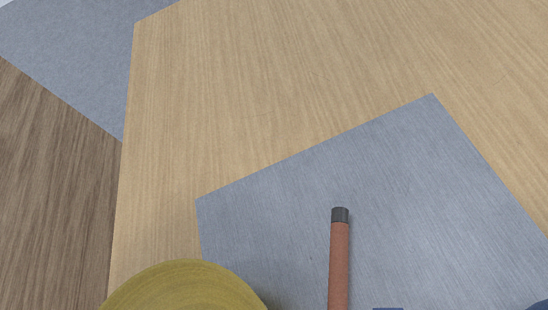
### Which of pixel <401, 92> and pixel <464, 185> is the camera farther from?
Pixel <401, 92> is further.

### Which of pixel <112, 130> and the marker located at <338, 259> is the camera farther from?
Pixel <112, 130> is further.

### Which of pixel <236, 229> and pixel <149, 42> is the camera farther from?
Pixel <149, 42> is further.

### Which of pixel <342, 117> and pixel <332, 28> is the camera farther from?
Pixel <332, 28> is further.

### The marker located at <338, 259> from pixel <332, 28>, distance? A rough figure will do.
It comes to 300mm.

